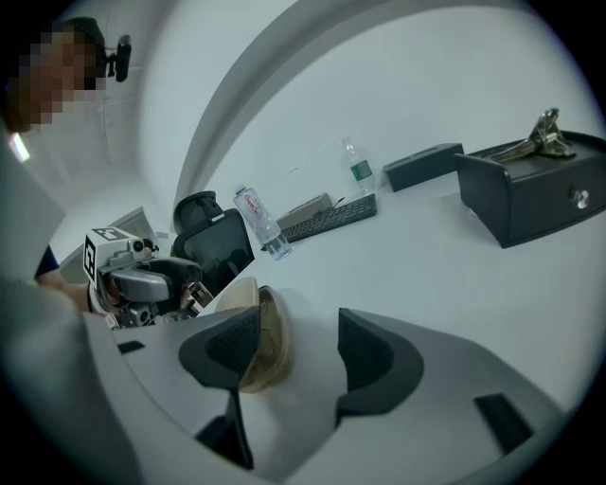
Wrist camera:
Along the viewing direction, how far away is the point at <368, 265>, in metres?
About 0.191 m.
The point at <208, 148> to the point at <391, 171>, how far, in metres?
About 1.059 m.
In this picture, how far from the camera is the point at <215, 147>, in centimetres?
About 73.3 cm.
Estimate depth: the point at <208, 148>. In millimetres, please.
About 756 mm.
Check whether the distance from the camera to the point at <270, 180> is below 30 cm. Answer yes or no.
No.
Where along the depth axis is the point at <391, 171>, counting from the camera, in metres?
About 0.346 m.
